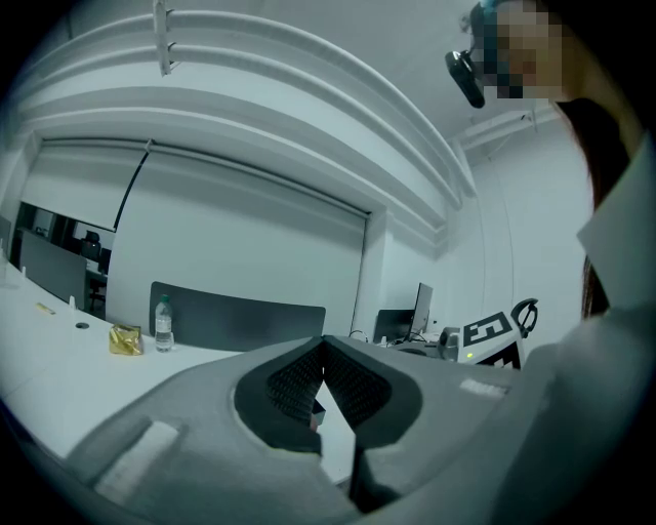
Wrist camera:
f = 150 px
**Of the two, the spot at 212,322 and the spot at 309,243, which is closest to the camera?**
spot at 212,322

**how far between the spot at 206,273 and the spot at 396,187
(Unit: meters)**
1.564

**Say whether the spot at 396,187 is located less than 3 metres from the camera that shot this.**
yep

